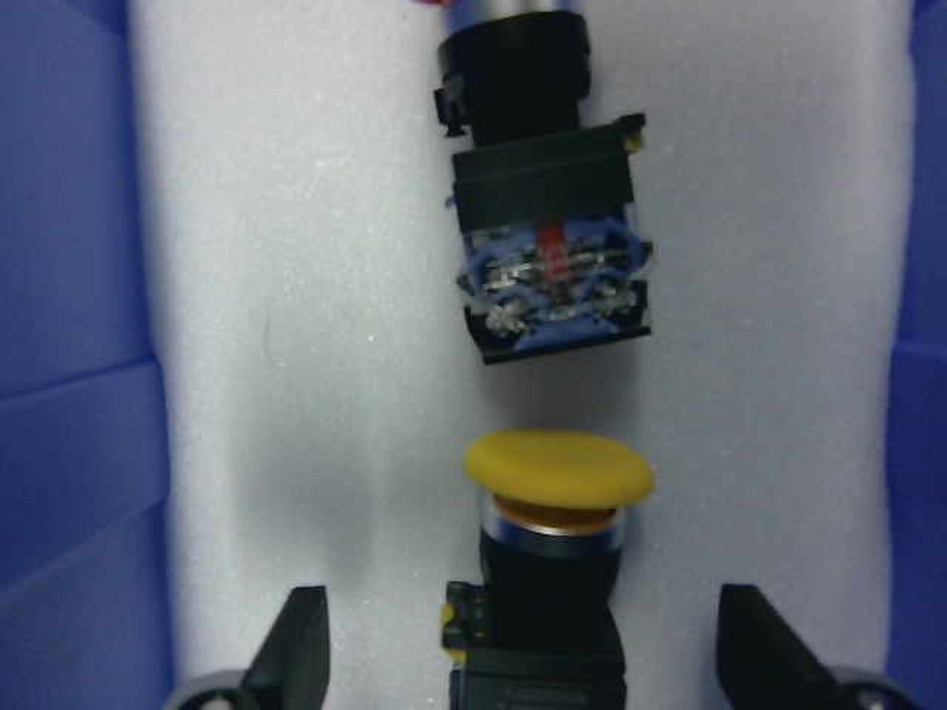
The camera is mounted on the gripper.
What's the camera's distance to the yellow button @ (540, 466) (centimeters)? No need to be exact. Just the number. 14
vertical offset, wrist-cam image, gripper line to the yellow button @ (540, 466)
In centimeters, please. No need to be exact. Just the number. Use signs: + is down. -4
